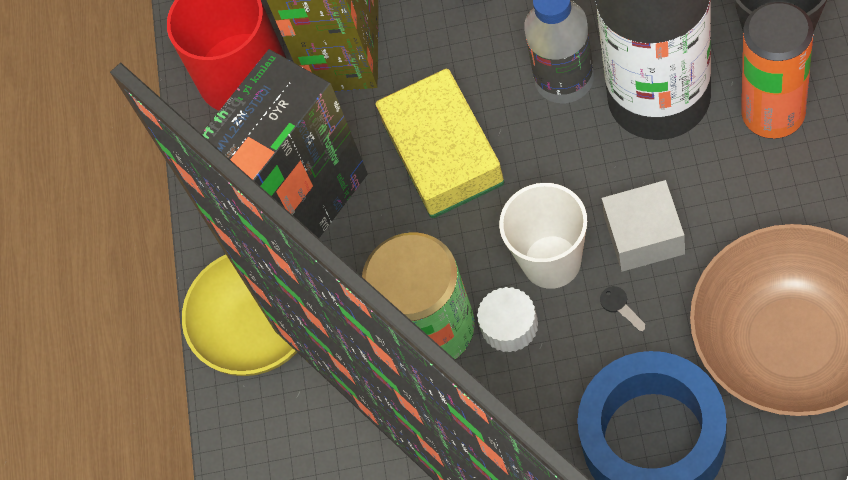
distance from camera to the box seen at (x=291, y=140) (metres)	1.3
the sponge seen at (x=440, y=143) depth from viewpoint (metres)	1.4
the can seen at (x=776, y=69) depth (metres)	1.3
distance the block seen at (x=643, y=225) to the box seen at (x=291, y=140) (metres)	0.3
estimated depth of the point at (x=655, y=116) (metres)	1.4
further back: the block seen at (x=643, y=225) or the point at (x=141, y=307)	point at (x=141, y=307)
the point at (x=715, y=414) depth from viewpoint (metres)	1.3
